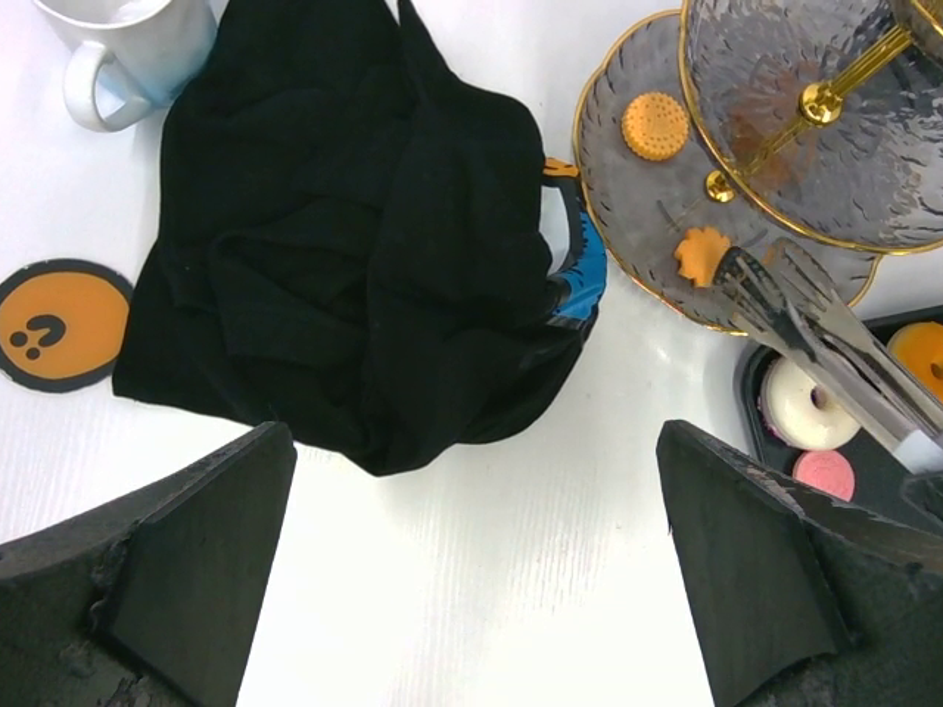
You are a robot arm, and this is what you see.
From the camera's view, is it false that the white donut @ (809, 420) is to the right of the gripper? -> No.
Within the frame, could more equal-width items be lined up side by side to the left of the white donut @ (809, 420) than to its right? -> Yes.
